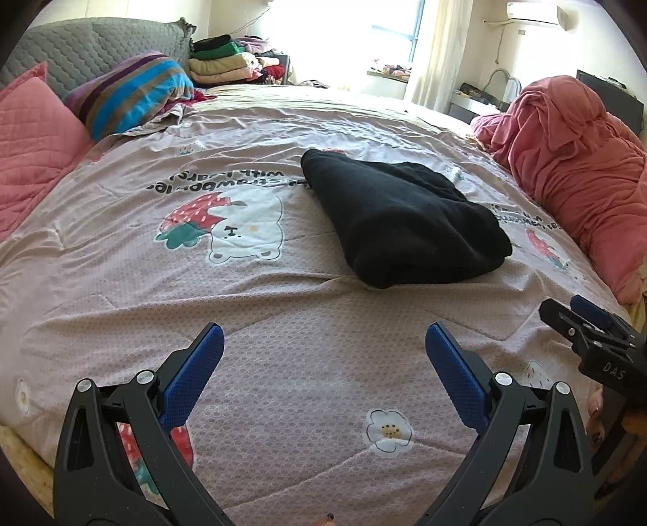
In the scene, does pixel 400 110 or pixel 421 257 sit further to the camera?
pixel 400 110

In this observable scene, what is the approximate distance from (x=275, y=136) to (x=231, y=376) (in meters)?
0.508

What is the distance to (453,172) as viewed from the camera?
49.8cm

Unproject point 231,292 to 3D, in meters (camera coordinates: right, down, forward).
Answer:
(-0.076, 0.028, 0.196)

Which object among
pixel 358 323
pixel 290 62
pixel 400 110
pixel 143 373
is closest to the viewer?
pixel 143 373

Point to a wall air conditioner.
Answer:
[533, 14]

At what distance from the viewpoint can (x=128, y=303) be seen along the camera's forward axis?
0.164m

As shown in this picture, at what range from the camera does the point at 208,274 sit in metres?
0.207

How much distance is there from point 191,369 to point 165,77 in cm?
99.5

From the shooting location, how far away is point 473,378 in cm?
6.6

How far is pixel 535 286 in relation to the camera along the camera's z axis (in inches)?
8.99

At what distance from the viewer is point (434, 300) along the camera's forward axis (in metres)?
0.213

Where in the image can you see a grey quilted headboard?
[93,48]

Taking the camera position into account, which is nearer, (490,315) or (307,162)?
(490,315)

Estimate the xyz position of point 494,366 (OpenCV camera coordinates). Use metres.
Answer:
(0.144, 0.091, 0.158)

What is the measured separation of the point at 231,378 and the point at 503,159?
3.427 ft

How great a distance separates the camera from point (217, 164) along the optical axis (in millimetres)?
365

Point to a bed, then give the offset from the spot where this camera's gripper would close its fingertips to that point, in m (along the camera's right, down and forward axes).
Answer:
[282, 364], offset (-0.026, 0.036, 0.023)

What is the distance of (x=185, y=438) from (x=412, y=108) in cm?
177.5

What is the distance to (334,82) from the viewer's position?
2275 mm
